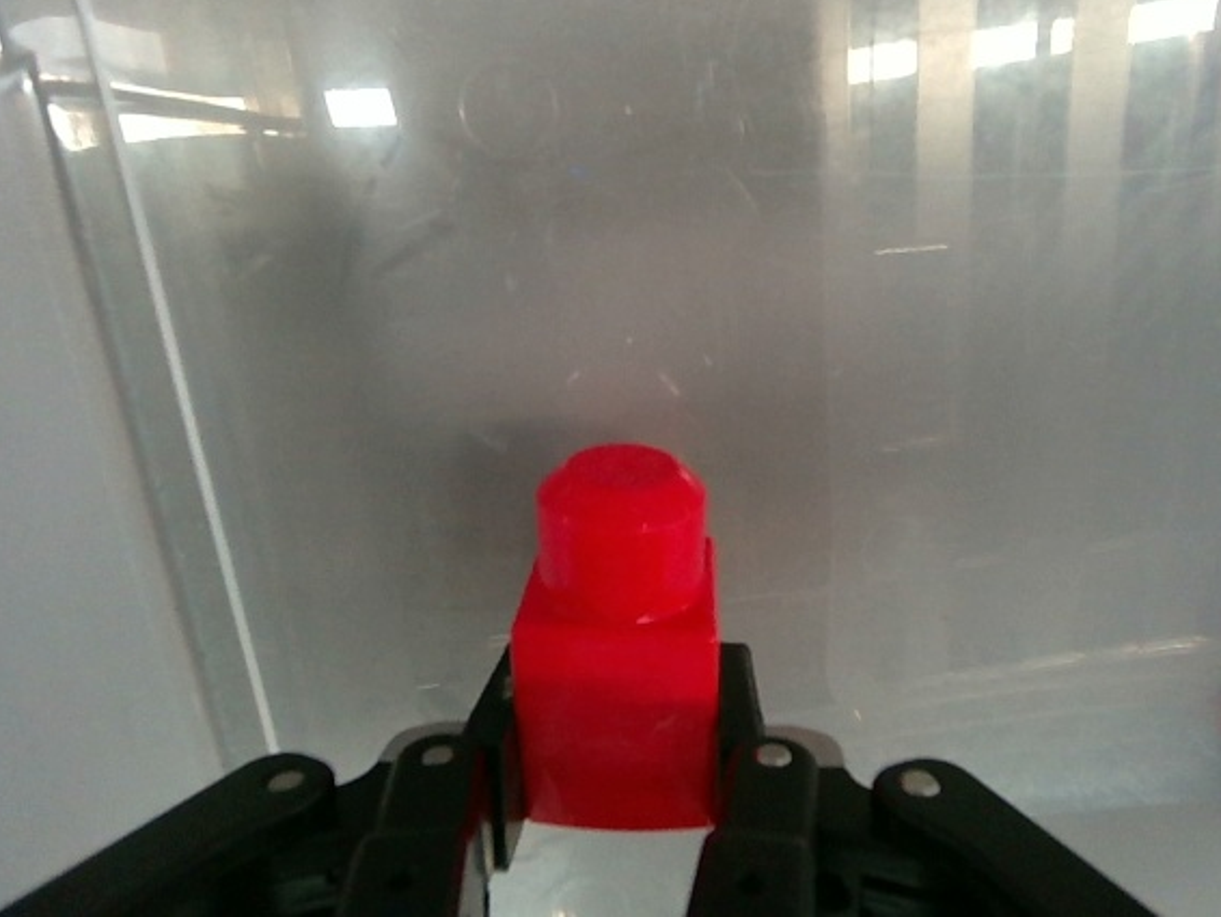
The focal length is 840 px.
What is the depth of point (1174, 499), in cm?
17.5
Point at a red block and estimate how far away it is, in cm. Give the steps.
Pixel: (615, 631)
Edges: (614, 445), (614, 827)
Span in the image = 827 - 445 = 382 px
True span ~ 6.0 cm
Distance from the camera = focal length * true span / span in the image = 840 * 6.0 / 382 = 13.2 cm
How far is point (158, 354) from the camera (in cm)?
15.0
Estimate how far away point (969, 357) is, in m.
0.161
